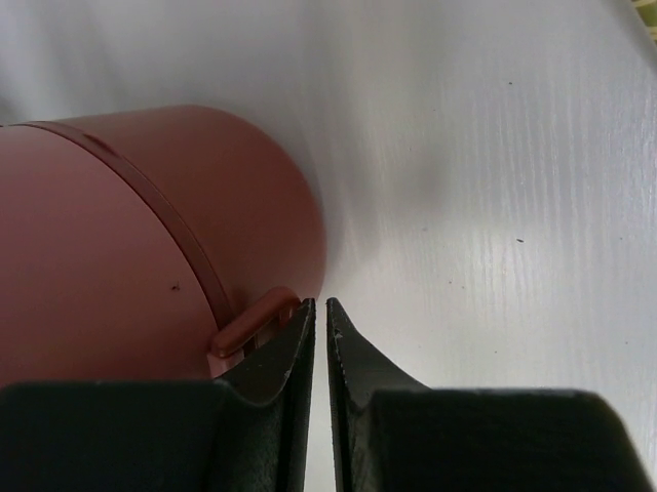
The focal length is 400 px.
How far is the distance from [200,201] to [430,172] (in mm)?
102

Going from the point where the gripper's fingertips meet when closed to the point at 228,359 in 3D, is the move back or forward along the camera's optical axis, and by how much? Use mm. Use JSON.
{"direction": "back", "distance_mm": 27}

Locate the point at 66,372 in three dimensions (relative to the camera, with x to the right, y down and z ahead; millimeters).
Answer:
(-63, 30, 96)

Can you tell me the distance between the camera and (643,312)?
16.6 cm

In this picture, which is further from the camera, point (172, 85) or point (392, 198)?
point (172, 85)

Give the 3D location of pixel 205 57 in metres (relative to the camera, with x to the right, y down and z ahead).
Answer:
(-0.064, -0.100, 0.209)

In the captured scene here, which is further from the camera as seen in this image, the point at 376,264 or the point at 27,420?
the point at 376,264

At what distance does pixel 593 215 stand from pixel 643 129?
3.5 cm

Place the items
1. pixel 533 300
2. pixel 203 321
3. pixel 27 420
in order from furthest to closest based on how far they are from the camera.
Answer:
pixel 533 300, pixel 203 321, pixel 27 420

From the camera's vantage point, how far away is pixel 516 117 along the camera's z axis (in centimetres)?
15.8

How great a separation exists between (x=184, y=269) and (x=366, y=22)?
0.127 metres

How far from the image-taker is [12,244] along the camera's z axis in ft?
0.323

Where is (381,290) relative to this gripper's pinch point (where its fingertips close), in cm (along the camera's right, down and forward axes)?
(3.2, 0.2, 7.0)

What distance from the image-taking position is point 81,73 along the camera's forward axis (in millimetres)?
253

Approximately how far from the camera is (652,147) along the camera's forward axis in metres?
0.143

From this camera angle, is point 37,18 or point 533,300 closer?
point 533,300

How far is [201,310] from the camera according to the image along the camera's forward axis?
0.124 meters

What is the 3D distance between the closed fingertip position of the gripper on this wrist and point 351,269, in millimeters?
75

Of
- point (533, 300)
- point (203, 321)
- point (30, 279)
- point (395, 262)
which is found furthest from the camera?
point (395, 262)

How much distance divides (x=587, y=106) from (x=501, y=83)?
1.25 inches

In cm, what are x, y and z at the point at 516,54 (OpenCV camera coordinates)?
(7.1, -7.3, 15.0)

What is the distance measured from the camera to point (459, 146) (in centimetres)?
17.2

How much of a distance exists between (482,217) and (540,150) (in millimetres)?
36

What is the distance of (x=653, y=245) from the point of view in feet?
0.507

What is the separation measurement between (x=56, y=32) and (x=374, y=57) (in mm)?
210

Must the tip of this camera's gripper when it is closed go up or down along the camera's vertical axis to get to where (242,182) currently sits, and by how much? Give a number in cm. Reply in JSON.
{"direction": "up", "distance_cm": 4.6}

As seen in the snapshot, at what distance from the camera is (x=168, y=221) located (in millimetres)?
125
